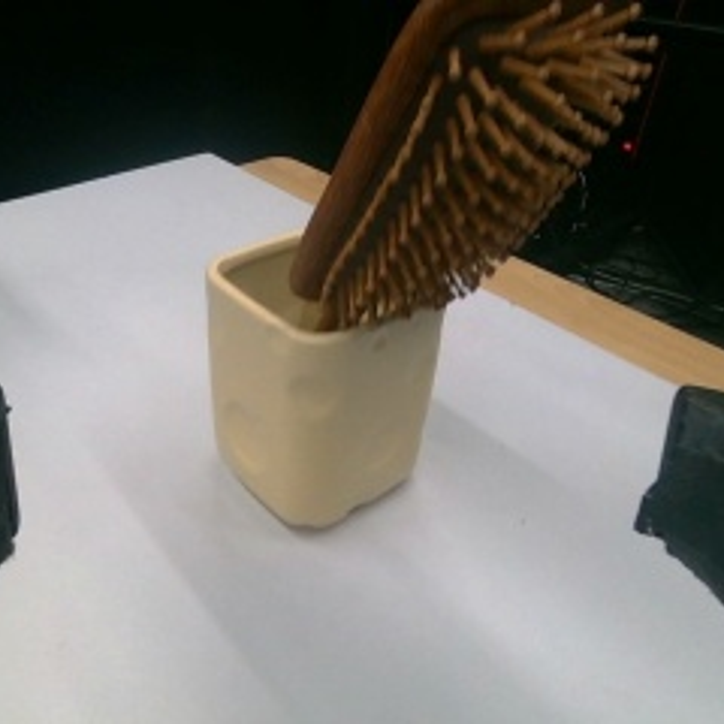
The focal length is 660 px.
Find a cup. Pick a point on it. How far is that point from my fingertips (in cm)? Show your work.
Where the fingertips would meet: at (328, 400), depth ≈ 11.2 cm
Cup: at (324, 396), depth ≈ 24.8 cm
Forward = object depth − fingertip depth = 24.8 − 11.2 = 13.6 cm
Right of the fingertips ≈ 0.9 cm
Down from the fingertips ≈ 0.7 cm
Total distance = √(forward² + right² + down²) = √(13.6² + 0.9² + 0.7²) = 13.6 cm
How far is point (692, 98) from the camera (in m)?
1.582
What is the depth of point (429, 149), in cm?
17.9
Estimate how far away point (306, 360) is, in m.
0.238
